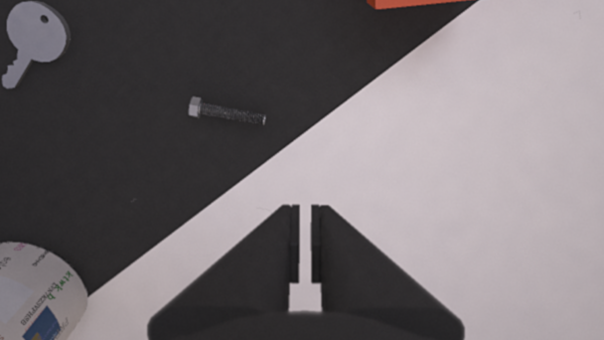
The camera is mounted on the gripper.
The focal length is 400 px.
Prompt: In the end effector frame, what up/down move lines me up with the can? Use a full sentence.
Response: In the gripper's frame, the can sits relative to its pointing line, up or down, at 10.1 cm down.

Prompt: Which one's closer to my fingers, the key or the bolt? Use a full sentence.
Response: Of the two candidates, the key and the bolt, the one nearest the TCP is the bolt.

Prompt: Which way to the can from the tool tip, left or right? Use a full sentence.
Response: To reach the can, the hand has to go left.

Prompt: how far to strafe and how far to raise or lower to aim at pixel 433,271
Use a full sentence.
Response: In the plane normal to the approach direction, the tool must move to align with pixel 433,271 by 7.8 cm to the right and 11.0 cm down.

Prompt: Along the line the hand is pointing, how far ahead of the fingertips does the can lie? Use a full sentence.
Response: In the pointing direction, the distance still to close between the jaws and the can is 5.6 cm.

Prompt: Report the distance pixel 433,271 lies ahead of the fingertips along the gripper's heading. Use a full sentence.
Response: In the pointing direction, the distance still to close between the jaws and pixel 433,271 is 9.8 cm.

